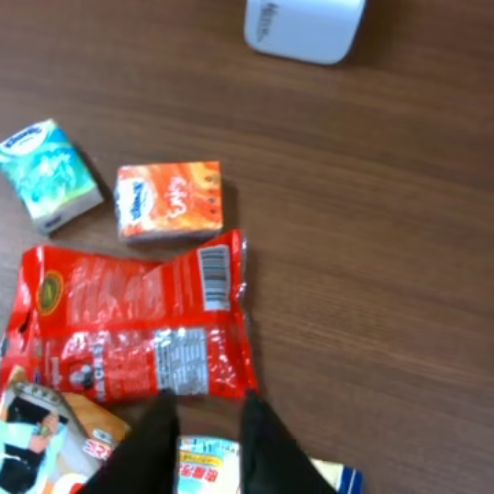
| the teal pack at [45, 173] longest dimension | 0.075 metres |
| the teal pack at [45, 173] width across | 0.052 metres |
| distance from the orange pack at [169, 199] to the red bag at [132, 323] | 0.088 metres |
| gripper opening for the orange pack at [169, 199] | 0.074 metres |
